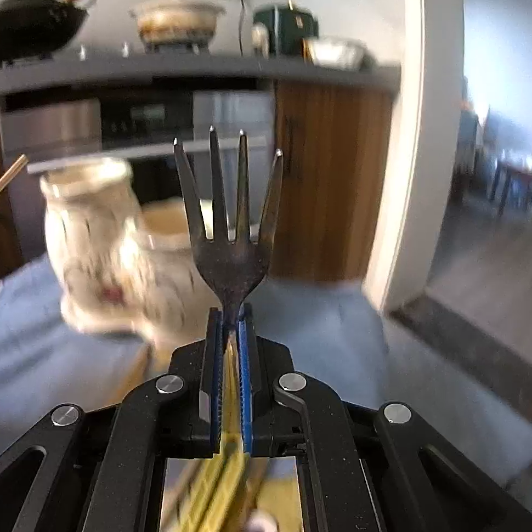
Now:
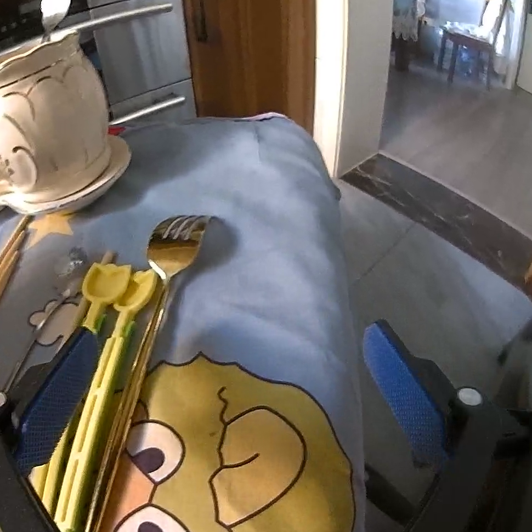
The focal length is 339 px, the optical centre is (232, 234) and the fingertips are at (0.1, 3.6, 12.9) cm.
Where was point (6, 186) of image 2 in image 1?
[139, 318]
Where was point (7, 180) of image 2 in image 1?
[146, 316]
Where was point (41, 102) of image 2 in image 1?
[197, 278]
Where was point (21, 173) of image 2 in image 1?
[166, 320]
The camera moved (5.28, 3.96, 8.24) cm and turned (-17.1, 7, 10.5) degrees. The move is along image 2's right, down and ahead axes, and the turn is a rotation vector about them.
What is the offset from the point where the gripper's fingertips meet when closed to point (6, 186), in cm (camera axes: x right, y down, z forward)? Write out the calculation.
In image 1: (139, 318)
Lens distortion: too large to triangulate
Depth ≈ 20.4 cm
Right of the camera ≈ -16.3 cm
Down from the camera ≈ -3.5 cm
Offset = (right, down, depth) - fingertips = (-16.3, -3.5, 20.4) - (0.1, 3.6, 12.9) = (-16.4, -7.1, 7.5) cm
Is that point where the fingertips would close? no
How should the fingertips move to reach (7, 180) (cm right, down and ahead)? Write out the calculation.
In image 1: (146, 316)
Lens distortion: too large to triangulate
Depth ≈ 19.1 cm
Right of the camera ≈ -15.2 cm
Down from the camera ≈ -3.7 cm
Offset = (right, down, depth) - fingertips = (-15.2, -3.7, 19.1) - (0.1, 3.6, 12.9) = (-15.3, -7.3, 6.2) cm
Is that point where the fingertips would close? no
